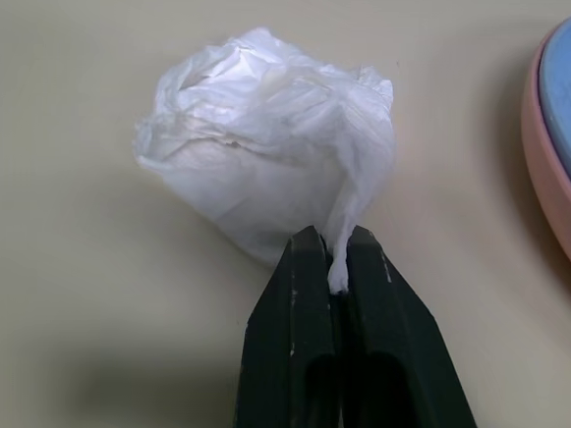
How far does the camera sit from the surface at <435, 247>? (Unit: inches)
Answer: 4.4 in
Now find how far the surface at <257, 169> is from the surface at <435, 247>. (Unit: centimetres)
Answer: 5.6 cm
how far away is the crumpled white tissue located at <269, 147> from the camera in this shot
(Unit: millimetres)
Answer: 108 mm
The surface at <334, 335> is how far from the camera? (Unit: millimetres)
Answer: 65 mm
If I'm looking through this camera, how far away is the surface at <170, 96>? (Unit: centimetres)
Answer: 11.4 cm
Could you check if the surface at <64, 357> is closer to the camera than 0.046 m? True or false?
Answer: false
